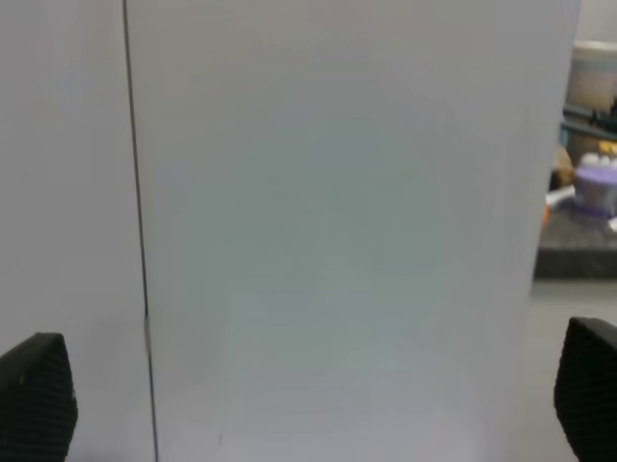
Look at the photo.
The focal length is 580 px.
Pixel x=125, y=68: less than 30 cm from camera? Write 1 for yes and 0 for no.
0
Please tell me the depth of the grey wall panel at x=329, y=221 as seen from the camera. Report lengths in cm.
55
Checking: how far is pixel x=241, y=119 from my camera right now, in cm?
51
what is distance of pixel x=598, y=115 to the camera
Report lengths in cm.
104
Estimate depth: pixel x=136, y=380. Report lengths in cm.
60
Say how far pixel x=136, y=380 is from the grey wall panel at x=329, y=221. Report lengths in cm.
26
